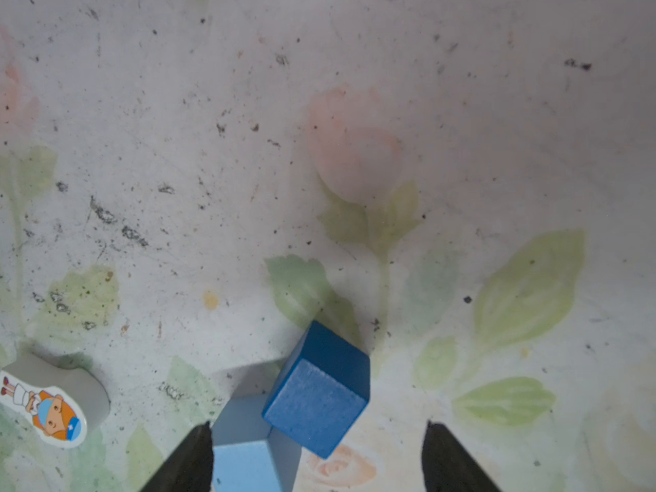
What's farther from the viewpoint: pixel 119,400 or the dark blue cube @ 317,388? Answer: pixel 119,400
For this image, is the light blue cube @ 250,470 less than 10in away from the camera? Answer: yes
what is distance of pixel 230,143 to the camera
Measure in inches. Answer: 5.5
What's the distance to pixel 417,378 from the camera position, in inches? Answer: 5.9
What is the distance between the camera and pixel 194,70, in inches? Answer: 5.3
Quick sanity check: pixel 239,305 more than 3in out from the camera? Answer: yes
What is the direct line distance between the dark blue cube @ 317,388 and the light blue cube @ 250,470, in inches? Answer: 1.8
